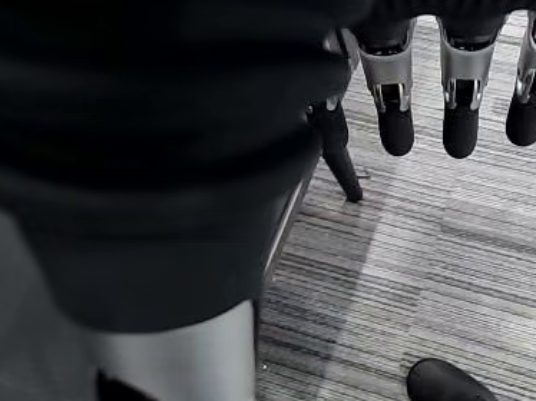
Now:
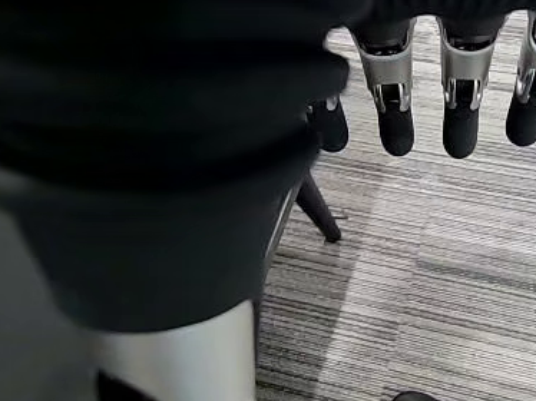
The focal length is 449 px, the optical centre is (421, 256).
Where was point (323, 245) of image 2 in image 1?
[343, 205]
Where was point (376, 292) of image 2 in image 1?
[398, 256]
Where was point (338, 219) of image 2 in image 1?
[361, 179]
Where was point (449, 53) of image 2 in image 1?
on the gripper
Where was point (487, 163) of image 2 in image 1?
hidden
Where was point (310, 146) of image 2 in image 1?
on the gripper
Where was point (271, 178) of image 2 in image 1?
on the gripper
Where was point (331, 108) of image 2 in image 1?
on the gripper
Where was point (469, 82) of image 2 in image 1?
on the gripper
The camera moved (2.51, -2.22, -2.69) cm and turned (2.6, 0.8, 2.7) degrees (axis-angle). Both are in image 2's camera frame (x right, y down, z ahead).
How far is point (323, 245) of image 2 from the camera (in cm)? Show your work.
Match in image 1: (343, 205)
Lens distortion: small
Corrected for the turn = (343, 205) rotated by (-2.6, -0.8, -2.7) degrees = (335, 229)
Disparity in y = 229 - 245 = -16 px
Pixels from centre = 229 - 256 = -27 px
Depth = (focal length * move down - pixels from centre * move ahead) / disparity = (449 * (-2.22) - (-27) * (-2.69)) / (-16) = (-996.78 - 72.63) / (-16) = -1069.41 / (-16) = 66.8 cm
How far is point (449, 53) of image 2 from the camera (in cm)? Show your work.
Match in image 1: it moves with the camera, so can't triangulate
Depth by eye ≈ 14.3 cm
